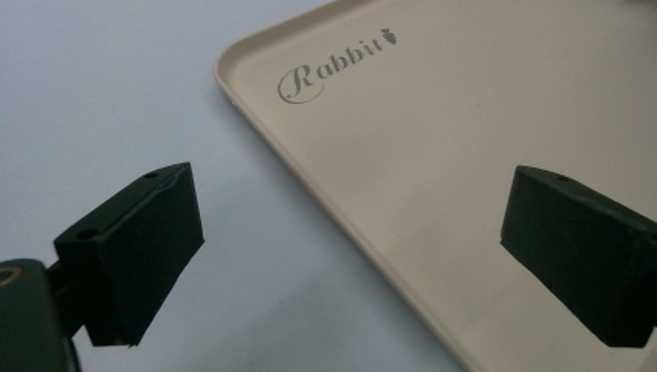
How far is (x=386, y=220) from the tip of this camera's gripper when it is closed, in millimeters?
53

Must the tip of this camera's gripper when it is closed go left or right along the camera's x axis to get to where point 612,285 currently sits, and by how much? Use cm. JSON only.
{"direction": "right", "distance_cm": 4.5}

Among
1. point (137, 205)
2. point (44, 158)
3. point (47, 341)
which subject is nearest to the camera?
point (47, 341)

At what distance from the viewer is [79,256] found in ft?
0.202

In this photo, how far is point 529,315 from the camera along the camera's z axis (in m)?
0.136

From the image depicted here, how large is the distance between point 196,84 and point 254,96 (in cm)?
4.4

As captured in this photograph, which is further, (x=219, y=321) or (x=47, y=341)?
(x=219, y=321)

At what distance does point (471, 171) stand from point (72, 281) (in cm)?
16.8

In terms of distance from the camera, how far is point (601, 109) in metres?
0.197

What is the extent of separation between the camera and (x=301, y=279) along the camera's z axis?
14.7cm

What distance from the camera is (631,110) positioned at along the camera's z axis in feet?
0.642

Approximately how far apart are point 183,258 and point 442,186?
12.7 cm

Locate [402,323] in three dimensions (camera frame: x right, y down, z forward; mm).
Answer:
(30, 56, 136)

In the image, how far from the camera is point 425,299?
140 millimetres

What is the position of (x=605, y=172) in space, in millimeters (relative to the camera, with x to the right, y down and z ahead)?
(143, -7, 172)

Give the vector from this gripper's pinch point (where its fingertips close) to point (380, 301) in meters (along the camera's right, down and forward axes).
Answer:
(0.012, 0.047, 0.030)

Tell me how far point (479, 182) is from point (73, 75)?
269 millimetres

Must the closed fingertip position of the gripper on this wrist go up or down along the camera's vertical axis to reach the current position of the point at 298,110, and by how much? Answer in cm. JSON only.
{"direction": "up", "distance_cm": 4.7}

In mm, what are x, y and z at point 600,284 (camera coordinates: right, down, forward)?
(55, 20, 67)

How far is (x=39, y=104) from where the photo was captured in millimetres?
212

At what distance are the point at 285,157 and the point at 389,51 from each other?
11.6 cm

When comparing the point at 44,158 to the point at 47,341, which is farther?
the point at 44,158

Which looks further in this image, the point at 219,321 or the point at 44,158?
the point at 44,158

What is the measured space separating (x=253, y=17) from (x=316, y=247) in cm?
20.2

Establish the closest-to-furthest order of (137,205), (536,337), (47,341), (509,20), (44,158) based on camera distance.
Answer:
(47,341) → (137,205) → (536,337) → (44,158) → (509,20)

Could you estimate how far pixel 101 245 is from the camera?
0.202ft

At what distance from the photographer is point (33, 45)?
249mm
